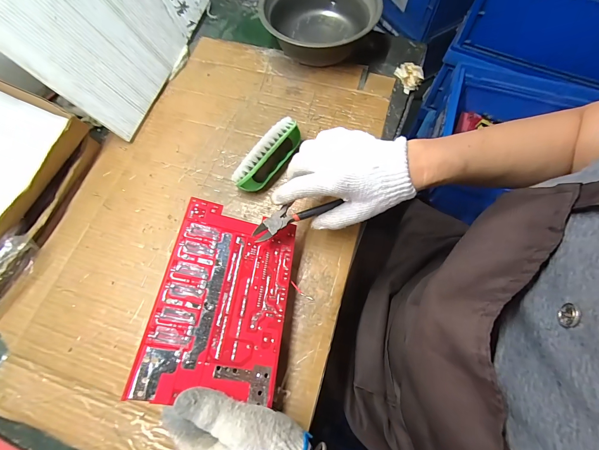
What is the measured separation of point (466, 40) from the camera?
31.70 inches

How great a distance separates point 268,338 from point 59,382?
244 mm

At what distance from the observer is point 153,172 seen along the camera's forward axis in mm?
419

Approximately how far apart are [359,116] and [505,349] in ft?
1.187

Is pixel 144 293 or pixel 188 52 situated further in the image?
pixel 188 52

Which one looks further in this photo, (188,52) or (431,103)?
(431,103)

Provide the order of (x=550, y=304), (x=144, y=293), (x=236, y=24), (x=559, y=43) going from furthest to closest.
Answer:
(x=559, y=43), (x=236, y=24), (x=144, y=293), (x=550, y=304)

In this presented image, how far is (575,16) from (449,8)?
560mm

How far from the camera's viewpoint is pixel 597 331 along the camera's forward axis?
0.149m

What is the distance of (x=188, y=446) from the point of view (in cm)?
23.0

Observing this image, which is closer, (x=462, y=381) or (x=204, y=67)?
(x=462, y=381)

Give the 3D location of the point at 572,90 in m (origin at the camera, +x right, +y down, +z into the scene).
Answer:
(0.687, -0.337, 0.715)

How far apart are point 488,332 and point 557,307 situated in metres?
0.049

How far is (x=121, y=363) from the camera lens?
12.74 inches

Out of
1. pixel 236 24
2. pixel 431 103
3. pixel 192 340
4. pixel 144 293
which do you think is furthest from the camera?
pixel 431 103

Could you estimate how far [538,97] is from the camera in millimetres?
762

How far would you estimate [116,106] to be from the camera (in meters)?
0.415

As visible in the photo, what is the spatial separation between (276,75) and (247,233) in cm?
30.1

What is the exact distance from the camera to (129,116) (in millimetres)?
431

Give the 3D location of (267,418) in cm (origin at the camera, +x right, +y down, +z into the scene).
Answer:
(-2.7, 16.5, 24.2)

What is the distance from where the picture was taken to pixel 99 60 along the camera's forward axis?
394 mm

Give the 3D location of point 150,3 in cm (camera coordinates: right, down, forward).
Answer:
(-23.6, -35.0, 44.9)

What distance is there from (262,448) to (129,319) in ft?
0.721
